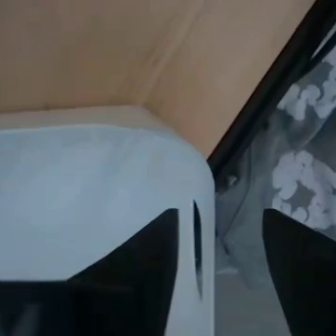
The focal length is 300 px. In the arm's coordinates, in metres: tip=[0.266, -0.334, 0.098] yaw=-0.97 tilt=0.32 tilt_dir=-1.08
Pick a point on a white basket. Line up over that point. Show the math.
White basket: pixel (36, 205)
Where the gripper would land: (162, 142)
Error right in the picture: about -0.083 m
Error up in the picture: about -0.031 m
Picture right, in the arm's axes = (cos(yaw), sin(yaw)) = (cos(-0.97), sin(-0.97)) = (0.565, -0.825)
Picture up, in the arm's axes = (-sin(yaw), cos(yaw)) = (0.825, 0.565)
Move = error right * picture right + error up * picture up = -0.083 * (0.565, -0.825) + (-0.031) * (0.825, 0.565) = (-0.072, 0.051) m
New position = tip + move = (0.266, -0.334) + (-0.072, 0.051) = (0.194, -0.283) m
Distance to move = sqrt((-0.072)^2 + 0.051^2) = 0.088 m
Lined up to begin with (within 0.02 m)? 0.088 >= 0.02, so no
